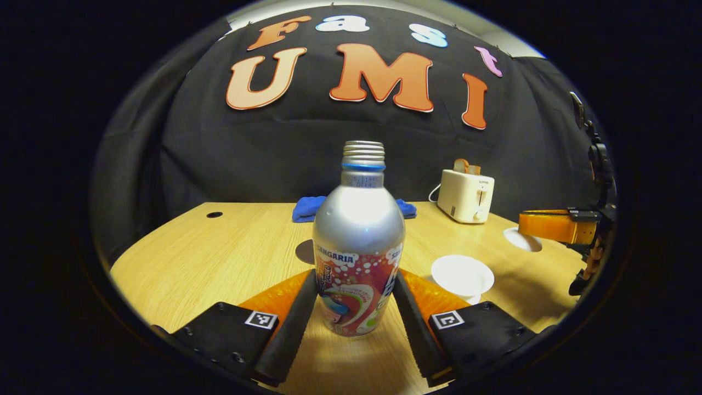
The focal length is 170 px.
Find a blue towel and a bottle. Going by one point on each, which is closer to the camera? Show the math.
Blue towel: pixel (308, 204), depth ≈ 47.1 cm
Bottle: pixel (359, 220), depth ≈ 9.2 cm
Compare the depths: 9.2 < 47.1
Answer: bottle
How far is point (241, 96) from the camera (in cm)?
40.2
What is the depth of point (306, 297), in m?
0.10
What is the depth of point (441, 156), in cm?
58.8
